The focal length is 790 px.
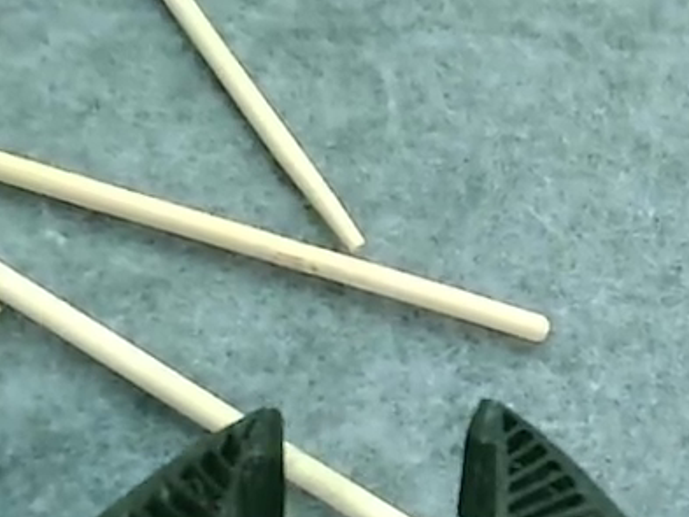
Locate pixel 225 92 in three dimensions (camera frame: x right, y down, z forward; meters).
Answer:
(-0.025, -0.035, 0.168)

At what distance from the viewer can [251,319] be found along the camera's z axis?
15.4 cm

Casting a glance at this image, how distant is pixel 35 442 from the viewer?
140mm

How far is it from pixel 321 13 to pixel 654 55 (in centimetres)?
8.1

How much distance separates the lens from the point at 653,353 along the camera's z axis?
167 millimetres

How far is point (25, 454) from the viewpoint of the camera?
139mm

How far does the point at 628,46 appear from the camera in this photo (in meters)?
0.192

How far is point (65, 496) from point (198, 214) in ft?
0.187

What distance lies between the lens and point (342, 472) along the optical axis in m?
0.148

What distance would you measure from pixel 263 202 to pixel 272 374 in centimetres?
3.5

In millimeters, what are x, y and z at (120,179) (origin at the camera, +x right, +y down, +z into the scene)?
(-45, -16, 158)

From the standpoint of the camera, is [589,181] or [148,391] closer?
[148,391]

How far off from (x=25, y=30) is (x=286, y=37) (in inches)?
2.12

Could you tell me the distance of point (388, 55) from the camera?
0.584 feet

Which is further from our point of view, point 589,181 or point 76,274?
point 589,181

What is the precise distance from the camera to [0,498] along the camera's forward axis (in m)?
0.136

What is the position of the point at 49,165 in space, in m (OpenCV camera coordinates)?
(-0.058, -0.018, 0.156)

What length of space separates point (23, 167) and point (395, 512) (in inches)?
3.76

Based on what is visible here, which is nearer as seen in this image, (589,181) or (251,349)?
(251,349)

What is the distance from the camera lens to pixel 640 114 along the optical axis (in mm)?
186

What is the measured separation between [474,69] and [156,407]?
10.2 centimetres
